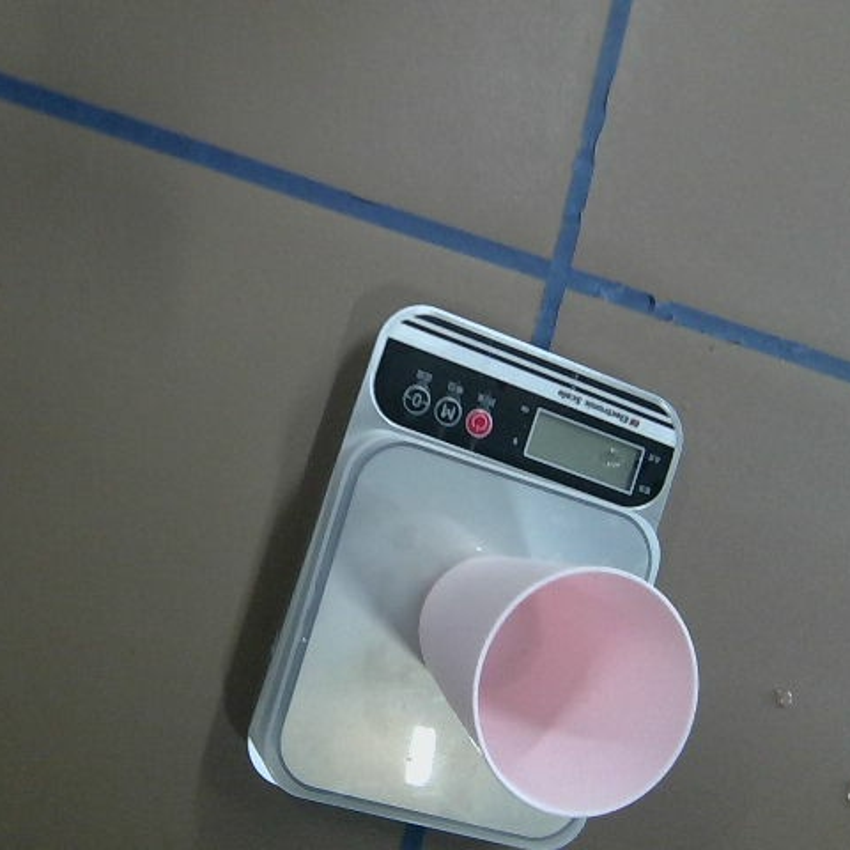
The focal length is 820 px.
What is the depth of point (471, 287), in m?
0.356
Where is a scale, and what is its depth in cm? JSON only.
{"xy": [487, 447], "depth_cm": 34.1}
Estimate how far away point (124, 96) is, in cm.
32.6
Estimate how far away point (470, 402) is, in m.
0.339
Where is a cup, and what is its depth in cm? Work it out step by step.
Pixel: (574, 742)
Edges: (468, 732), (668, 603)
Size in pixels = sqrt((668 - 468)^2 + (732 - 603)^2) = 238 px
Actual size: about 8.1 cm
Distance from the camera = focal length * actual size / size in pixels = 820 * 8.1 / 238 = 27.9 cm
